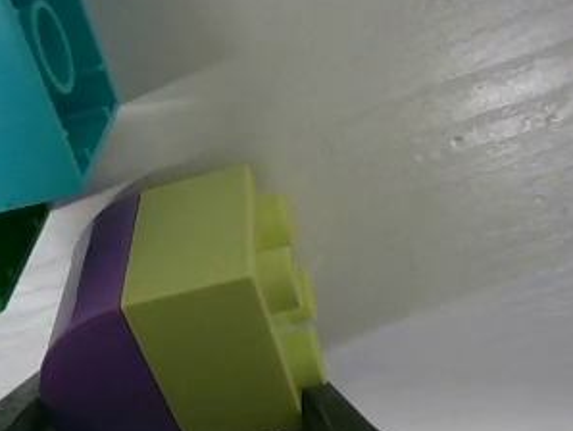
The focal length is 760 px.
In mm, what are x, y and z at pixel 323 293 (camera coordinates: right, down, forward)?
(7, 15, 146)

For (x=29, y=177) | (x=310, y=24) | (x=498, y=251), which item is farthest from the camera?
(x=498, y=251)

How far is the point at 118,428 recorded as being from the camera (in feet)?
0.378

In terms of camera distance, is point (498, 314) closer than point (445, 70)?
No

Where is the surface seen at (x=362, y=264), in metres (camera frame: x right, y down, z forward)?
(0.014, 0.009, 0.143)

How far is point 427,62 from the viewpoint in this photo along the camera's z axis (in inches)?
4.93

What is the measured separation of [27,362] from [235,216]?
6.5 cm

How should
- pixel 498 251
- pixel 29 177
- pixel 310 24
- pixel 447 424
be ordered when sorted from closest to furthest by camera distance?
pixel 29 177, pixel 310 24, pixel 498 251, pixel 447 424

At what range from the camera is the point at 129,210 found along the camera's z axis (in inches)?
4.96

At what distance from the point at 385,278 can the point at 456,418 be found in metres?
0.041

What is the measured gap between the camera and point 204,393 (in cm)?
11.2

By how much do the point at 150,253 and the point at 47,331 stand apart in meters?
0.047

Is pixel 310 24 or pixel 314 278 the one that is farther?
pixel 314 278

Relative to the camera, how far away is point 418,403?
0.160m

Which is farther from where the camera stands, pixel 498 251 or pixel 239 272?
pixel 498 251

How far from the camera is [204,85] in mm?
125

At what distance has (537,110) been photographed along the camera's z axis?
0.426ft

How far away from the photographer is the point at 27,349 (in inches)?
5.88

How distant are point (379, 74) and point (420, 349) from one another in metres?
0.058

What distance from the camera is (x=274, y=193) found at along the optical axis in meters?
0.134

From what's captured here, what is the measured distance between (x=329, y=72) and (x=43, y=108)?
0.050 metres

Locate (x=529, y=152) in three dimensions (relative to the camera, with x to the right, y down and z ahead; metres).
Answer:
(0.041, -0.010, 0.134)
